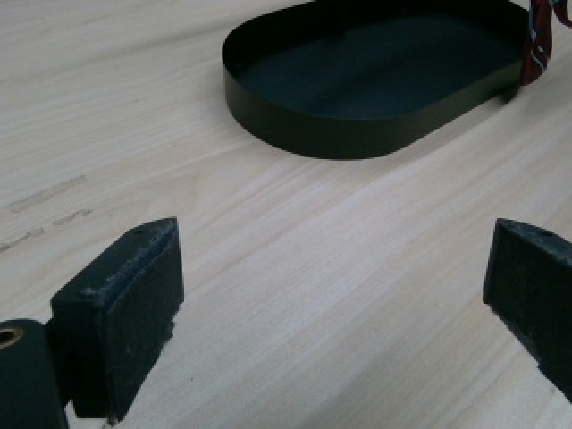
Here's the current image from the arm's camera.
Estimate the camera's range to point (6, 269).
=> Close to 7.0 inches.
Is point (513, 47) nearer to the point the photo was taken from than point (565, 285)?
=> Nope
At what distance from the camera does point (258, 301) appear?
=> That's 6.8 inches.
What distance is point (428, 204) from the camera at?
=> I'd say 8.5 inches.
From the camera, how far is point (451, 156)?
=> I'd estimate 9.8 inches.
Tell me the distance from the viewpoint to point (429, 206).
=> Point (429, 206) sits about 8.5 inches away.
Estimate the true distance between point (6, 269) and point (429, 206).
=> My estimate is 8.4 inches.
